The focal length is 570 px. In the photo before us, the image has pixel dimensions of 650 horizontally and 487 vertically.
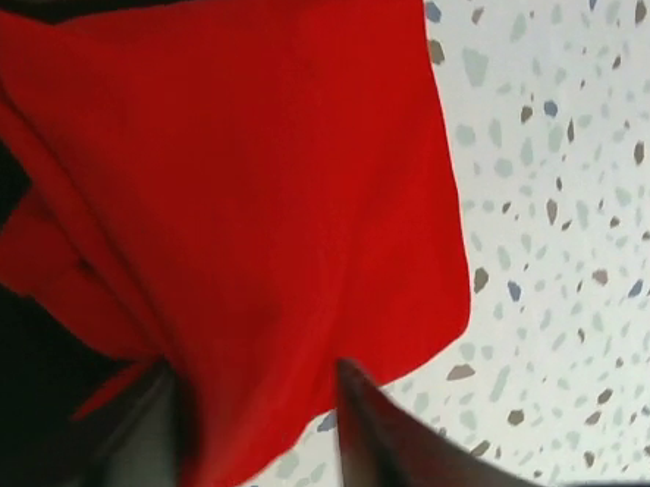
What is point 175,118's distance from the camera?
0.513 ft

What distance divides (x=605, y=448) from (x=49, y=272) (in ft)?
1.81

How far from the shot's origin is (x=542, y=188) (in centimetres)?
46.6

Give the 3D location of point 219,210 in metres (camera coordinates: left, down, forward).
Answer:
(0.029, -0.009, 0.157)

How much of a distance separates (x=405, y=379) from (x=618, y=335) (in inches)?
9.39

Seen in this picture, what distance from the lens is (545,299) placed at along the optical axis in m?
0.48

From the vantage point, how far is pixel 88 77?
14.5 cm

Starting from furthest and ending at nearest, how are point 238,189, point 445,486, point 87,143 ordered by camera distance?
point 238,189, point 87,143, point 445,486

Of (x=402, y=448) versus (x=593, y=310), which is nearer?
(x=402, y=448)

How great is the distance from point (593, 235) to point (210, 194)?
1.418 ft

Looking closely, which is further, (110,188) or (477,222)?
(477,222)

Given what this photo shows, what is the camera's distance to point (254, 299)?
0.15 metres

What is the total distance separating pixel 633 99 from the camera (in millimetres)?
506

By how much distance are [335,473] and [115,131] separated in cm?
32.5

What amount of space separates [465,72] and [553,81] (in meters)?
0.09

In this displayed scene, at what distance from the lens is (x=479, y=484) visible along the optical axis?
70mm

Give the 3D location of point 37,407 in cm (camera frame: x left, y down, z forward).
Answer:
(12.8, 7.3, 24.2)

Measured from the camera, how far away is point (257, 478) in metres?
0.37

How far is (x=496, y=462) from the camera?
47.7cm

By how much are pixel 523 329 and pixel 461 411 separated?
0.281 ft

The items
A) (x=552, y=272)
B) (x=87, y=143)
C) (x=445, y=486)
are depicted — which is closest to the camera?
(x=445, y=486)

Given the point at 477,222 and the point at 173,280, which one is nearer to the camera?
the point at 173,280

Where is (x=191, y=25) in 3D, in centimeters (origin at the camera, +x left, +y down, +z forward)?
(3.9, -6.3, 16.7)
